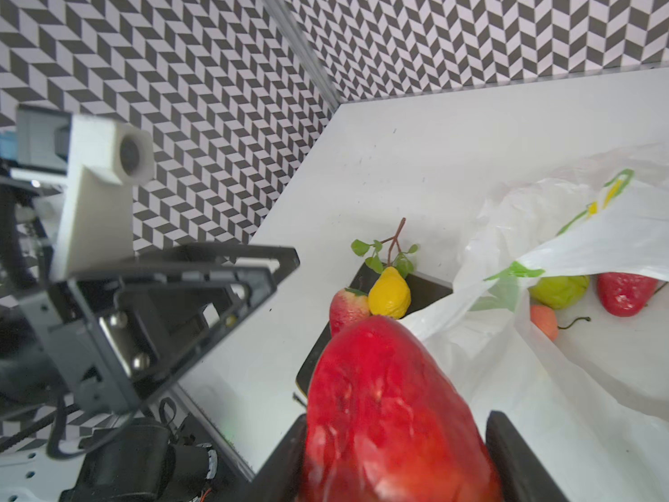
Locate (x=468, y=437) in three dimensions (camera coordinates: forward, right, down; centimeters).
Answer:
(7.1, 3.3, 4.3)

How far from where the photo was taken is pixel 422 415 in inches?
2.81

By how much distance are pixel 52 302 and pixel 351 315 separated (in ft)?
0.933

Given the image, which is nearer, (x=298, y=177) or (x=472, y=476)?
(x=472, y=476)

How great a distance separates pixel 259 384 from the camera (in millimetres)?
463

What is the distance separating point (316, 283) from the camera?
497 millimetres

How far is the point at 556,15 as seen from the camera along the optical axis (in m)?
0.396

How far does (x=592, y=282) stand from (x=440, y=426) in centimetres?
31.8

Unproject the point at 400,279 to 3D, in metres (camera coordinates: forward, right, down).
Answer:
(0.378, 0.087, 0.034)

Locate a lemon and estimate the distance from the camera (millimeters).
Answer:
[390,293], 367 millimeters

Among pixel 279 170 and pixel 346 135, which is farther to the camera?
pixel 279 170

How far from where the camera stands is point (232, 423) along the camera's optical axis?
1.501ft

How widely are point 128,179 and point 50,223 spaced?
0.043 metres

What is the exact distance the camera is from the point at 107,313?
0.155m

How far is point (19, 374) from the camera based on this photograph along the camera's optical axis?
0.160m

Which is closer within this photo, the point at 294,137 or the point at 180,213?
the point at 180,213

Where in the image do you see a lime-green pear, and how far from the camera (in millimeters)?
(560,291), 265 millimeters

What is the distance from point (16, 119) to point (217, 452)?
418mm

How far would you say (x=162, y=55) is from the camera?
1.947 ft
